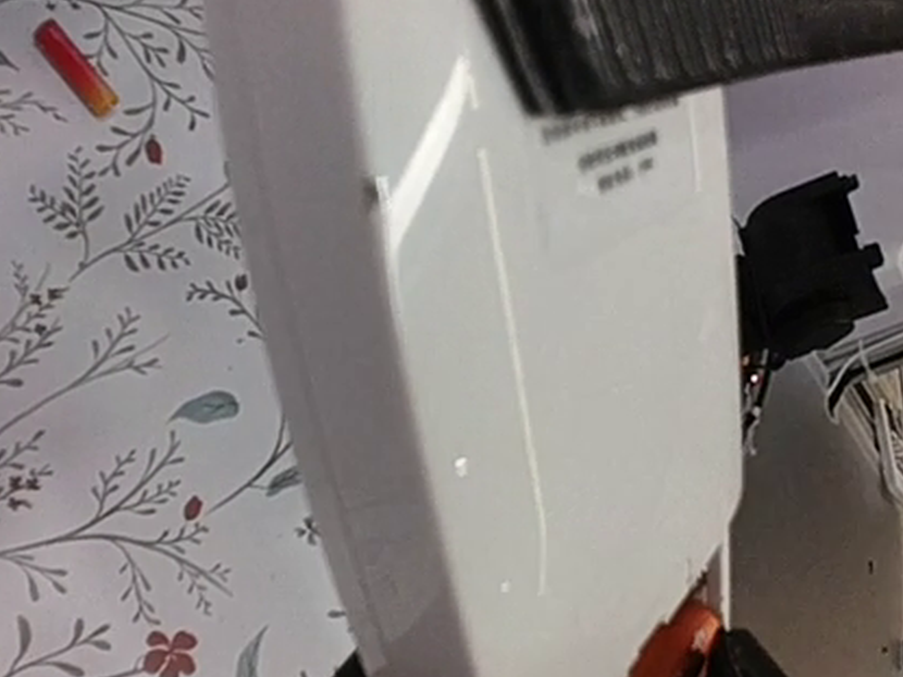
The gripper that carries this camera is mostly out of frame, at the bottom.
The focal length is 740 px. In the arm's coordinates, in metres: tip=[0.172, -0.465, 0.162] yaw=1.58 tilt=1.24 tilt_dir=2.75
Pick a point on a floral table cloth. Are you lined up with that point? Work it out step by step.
Floral table cloth: pixel (107, 617)
Going straight down, the gripper lands at: (559, 669)
Offset right in the image ≈ -0.018 m
Offset up in the image ≈ 0.012 m
Image right, in the arm's axes = (cos(yaw), sin(yaw)) = (cos(1.58), sin(1.58)) = (-0.009, 1.000)
Image up, in the arm's axes = (-sin(yaw), cos(yaw)) = (-1.000, -0.009)
Move = offset right · image right + offset up · image up = -0.018 · (-0.009, 1.000) + 0.012 · (-1.000, -0.009) = (-0.012, -0.018) m
Goal = tip + move = (0.172, -0.465) + (-0.012, -0.018) = (0.160, -0.483) m
Length of the move = √((-0.012)² + (-0.018)²) = 0.022 m
Lined up (within 0.02 m)? 0.022 ≥ 0.02, so no
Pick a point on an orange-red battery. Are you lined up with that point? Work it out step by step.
Orange-red battery: pixel (64, 55)
Going straight down, the gripper lands at: (559, 669)
Offset right in the image ≈ -0.101 m
Offset up in the image ≈ 0.184 m
Image right, in the arm's axes = (cos(yaw), sin(yaw)) = (cos(1.58), sin(1.58)) = (-0.009, 1.000)
Image up, in the arm's axes = (-sin(yaw), cos(yaw)) = (-1.000, -0.009)
Move = offset right · image right + offset up · image up = -0.101 · (-0.009, 1.000) + 0.184 · (-1.000, -0.009) = (-0.183, -0.103) m
Goal = tip + move = (0.172, -0.465) + (-0.183, -0.103) = (-0.011, -0.568) m
Length of the move = √((-0.183)² + (-0.103)²) = 0.210 m
Lined up (within 0.02 m)? 0.210 ≥ 0.02, so no
